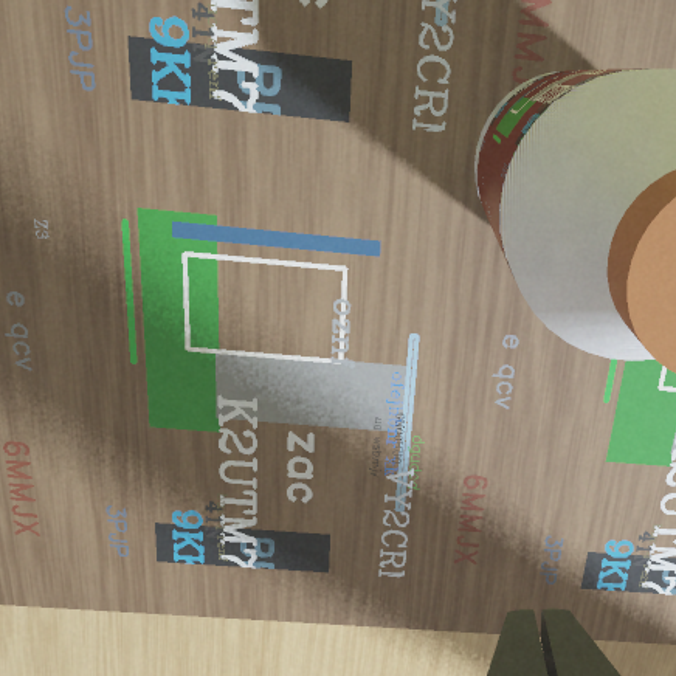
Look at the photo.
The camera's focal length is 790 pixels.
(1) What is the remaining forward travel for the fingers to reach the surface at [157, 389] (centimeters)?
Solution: around 18.6 cm
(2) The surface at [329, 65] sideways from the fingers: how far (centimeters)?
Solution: left by 4.0 cm
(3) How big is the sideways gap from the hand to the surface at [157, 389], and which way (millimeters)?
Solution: left by 105 mm
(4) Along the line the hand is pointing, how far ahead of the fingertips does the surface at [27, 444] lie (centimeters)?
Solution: around 18.6 cm
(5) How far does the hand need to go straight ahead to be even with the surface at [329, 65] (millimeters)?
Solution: around 187 mm
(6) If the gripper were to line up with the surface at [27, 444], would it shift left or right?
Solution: left
